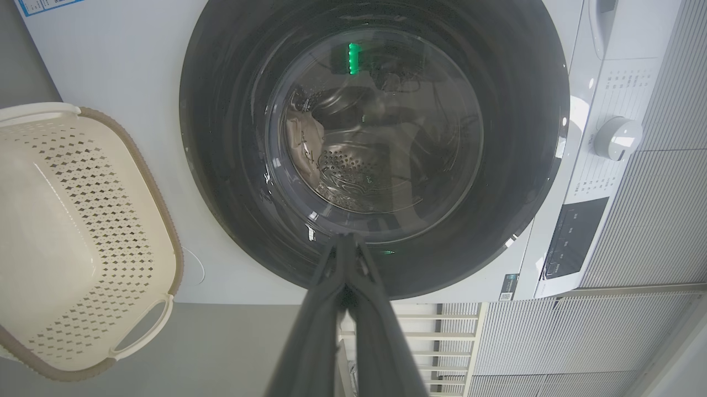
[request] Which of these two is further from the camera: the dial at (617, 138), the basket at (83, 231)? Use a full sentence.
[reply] Of the dial at (617, 138) and the basket at (83, 231), the more distant from the viewpoint is the basket.
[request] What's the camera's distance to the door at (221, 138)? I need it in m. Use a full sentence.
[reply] The estimated depth of the door at (221, 138) from the camera is 0.353 m.
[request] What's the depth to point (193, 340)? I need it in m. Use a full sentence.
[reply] Relative to the camera, point (193, 340) sits at a depth of 0.663 m.
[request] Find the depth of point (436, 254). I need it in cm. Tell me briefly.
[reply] In camera coordinates, point (436, 254) has a depth of 42.7 cm.
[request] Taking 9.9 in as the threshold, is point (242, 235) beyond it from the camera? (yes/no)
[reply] Yes
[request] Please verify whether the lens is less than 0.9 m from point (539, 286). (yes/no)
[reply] Yes
